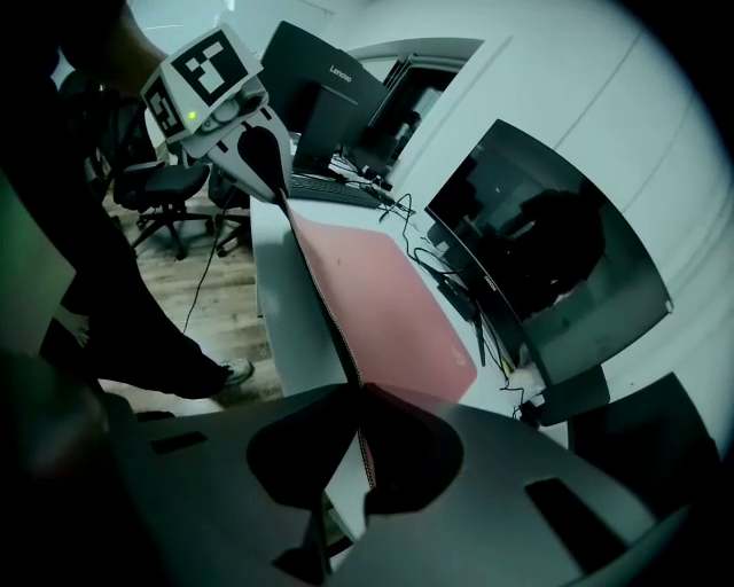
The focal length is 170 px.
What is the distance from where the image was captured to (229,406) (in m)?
0.615

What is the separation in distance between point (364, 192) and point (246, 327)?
0.929 m

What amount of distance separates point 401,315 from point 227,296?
1.089m

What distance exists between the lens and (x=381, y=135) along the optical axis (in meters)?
0.725

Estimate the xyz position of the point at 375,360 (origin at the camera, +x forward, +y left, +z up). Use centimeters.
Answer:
(24.0, -1.4, -9.2)

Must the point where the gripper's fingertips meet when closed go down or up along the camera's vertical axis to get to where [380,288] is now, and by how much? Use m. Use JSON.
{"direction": "up", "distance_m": 0.069}

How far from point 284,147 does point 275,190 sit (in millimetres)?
55

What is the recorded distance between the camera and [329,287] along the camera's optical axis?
0.276 m

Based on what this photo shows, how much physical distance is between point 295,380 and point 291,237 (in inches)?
9.68

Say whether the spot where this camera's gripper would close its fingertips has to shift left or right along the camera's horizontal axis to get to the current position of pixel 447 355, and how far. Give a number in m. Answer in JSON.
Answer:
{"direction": "right", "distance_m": 0.172}

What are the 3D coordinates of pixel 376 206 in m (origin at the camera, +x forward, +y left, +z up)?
(0.582, -0.040, 0.325)

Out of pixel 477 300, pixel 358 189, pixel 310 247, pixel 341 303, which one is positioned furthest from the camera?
pixel 358 189

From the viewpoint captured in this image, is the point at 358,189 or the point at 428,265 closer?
the point at 428,265

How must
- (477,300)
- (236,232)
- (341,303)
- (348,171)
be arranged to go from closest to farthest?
1. (341,303)
2. (477,300)
3. (348,171)
4. (236,232)

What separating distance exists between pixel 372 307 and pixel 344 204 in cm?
36.9

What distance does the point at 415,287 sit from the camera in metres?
0.400

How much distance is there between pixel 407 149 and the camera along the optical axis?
70.8 centimetres

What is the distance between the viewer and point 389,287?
1.151 ft

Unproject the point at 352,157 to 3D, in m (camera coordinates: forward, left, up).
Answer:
(0.919, 0.082, 0.879)

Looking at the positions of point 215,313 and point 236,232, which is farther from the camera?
point 236,232

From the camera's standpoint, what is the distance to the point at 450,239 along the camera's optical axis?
554 millimetres

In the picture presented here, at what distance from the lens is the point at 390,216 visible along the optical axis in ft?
1.995

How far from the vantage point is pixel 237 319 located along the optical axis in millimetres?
870

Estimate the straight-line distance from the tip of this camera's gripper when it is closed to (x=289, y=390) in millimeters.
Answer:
110

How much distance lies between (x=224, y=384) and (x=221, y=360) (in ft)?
0.504

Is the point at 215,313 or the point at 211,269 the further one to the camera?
the point at 211,269

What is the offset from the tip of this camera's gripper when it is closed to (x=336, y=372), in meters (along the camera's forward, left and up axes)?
(0.098, 0.029, -0.041)
